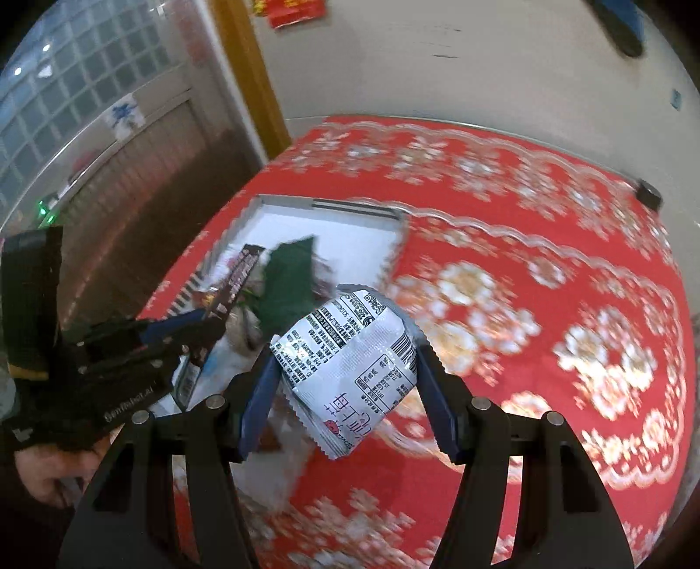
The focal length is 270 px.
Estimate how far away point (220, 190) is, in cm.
62.6
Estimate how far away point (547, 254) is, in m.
0.262
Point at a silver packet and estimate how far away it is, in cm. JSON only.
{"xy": [350, 363], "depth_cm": 10.2}
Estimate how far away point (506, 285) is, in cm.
25.3
